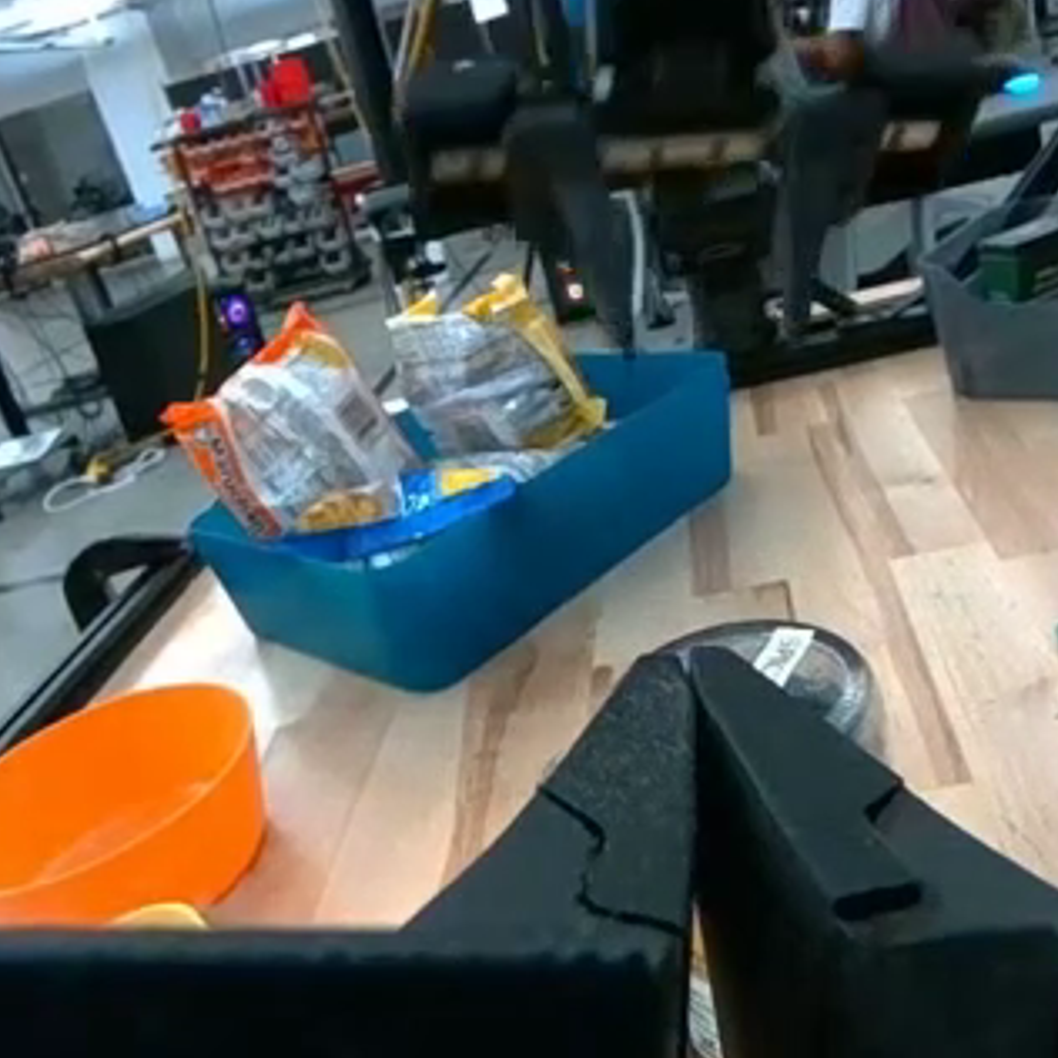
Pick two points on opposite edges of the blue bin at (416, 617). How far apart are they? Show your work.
Physical size ≈ 27.1 cm
Edges: (253, 629), (729, 432)
Size in pixels = √((729 − 253)² + (629 − 432)²) = 515 px
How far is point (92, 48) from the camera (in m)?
4.568
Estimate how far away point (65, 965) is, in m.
0.035
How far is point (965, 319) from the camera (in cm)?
59.9
